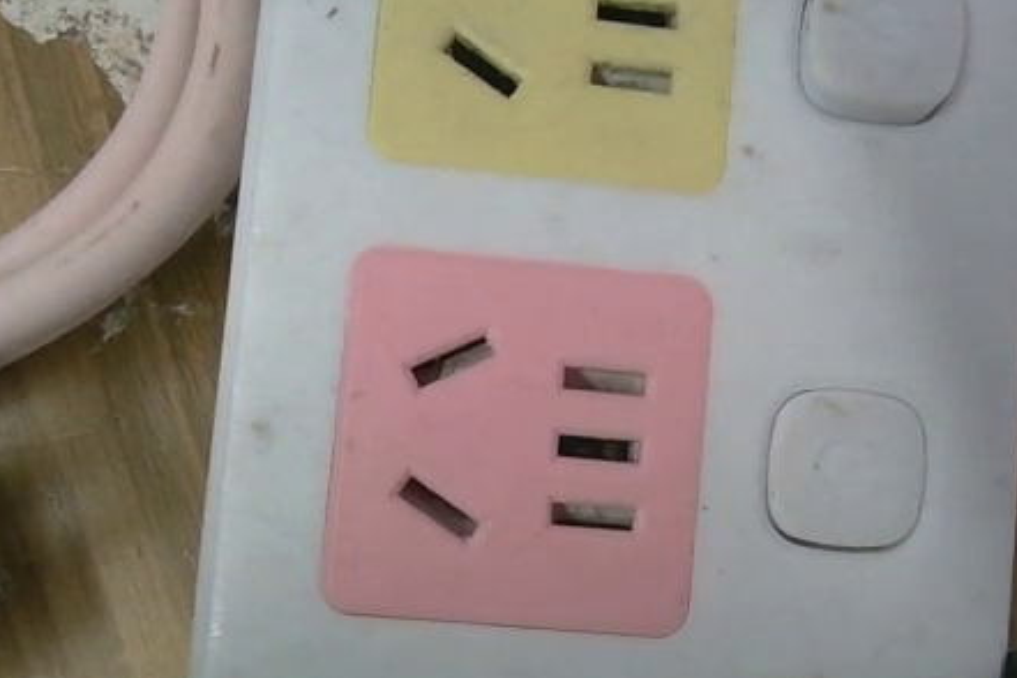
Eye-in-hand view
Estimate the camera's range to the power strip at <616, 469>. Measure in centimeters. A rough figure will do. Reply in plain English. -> The distance from the camera to the power strip at <616, 469> is 8cm.
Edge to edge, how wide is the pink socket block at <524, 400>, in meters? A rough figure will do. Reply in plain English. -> The width of the pink socket block at <524, 400> is 0.03m.
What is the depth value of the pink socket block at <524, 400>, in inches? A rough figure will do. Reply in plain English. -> The camera is separated from the pink socket block at <524, 400> by 3in.
